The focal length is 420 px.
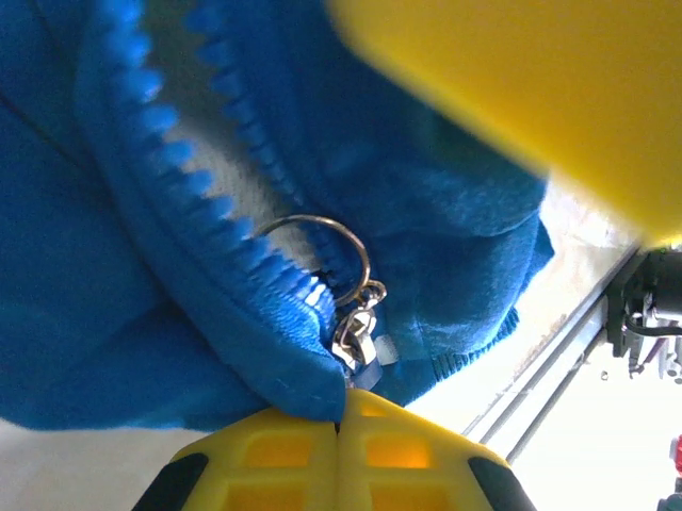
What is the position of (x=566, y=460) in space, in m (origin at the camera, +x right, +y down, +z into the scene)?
(0.166, 0.144, 0.296)

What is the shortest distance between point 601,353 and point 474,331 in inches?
11.92

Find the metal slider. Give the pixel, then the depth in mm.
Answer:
(352, 339), 89 mm

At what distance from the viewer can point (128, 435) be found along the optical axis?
0.279ft

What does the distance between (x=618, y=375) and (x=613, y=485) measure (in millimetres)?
122

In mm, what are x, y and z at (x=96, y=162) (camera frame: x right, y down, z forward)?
(-39, -16, 69)

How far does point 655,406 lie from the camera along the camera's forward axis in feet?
1.73

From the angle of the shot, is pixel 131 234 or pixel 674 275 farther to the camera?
pixel 674 275

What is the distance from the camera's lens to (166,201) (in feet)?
0.22

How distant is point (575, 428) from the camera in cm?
30.5

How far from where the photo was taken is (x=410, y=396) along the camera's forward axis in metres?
0.11

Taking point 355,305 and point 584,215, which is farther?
point 584,215

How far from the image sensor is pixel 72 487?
0.261 ft

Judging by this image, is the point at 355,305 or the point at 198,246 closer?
the point at 198,246

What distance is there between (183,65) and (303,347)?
0.05 m

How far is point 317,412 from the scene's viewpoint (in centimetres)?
7.6

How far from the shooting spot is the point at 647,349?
1.436 feet
